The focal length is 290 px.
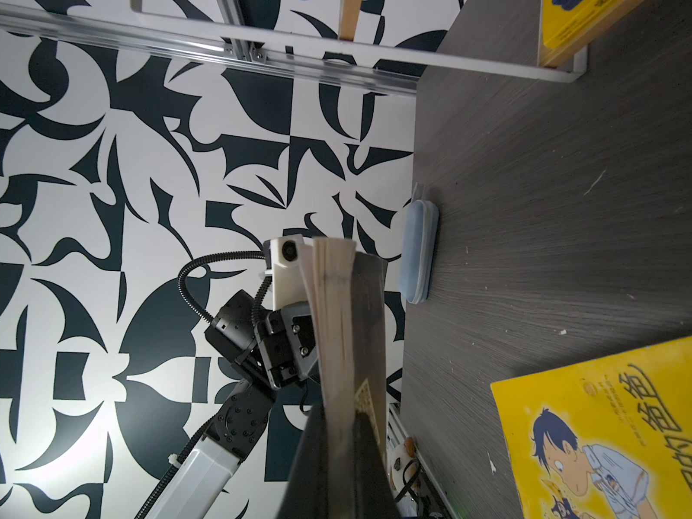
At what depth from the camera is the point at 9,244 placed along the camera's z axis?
61.1cm

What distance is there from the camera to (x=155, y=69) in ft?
2.158

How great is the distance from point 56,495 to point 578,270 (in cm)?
99.9

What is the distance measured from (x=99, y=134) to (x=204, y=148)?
0.215m

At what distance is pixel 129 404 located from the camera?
0.634 metres

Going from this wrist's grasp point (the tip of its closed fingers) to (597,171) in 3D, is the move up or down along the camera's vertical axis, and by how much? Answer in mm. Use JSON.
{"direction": "up", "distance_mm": 116}

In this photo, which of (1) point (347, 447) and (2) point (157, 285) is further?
(2) point (157, 285)

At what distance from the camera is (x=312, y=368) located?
0.268m

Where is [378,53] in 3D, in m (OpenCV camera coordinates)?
(0.025, -0.152, 0.230)

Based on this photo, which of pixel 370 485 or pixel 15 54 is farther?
pixel 15 54

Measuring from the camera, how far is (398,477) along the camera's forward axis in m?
0.528

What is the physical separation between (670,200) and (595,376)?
115 millimetres

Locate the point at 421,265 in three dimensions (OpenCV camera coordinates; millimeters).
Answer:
(130, 11, 506)

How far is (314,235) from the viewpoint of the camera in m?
0.698

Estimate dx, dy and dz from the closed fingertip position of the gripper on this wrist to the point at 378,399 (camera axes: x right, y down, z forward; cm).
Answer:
(1.3, -0.1, 1.7)

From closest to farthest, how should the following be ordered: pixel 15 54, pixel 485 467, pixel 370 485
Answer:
pixel 370 485
pixel 485 467
pixel 15 54

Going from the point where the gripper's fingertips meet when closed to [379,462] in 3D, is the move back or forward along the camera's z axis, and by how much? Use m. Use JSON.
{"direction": "back", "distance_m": 0.025}

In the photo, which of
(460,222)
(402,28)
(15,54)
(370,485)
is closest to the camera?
(370,485)

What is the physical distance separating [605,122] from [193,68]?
0.771 m

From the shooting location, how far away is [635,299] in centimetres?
19.4

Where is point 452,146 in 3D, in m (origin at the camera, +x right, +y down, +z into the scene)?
(0.173, -0.172, 0.473)

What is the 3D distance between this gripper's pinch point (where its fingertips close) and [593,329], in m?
0.230

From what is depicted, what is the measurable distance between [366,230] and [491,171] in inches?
14.81

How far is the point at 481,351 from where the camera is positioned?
14.20 inches

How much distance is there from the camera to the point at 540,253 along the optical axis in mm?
276

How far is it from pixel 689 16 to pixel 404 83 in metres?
0.595

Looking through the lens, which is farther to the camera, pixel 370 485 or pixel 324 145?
pixel 324 145
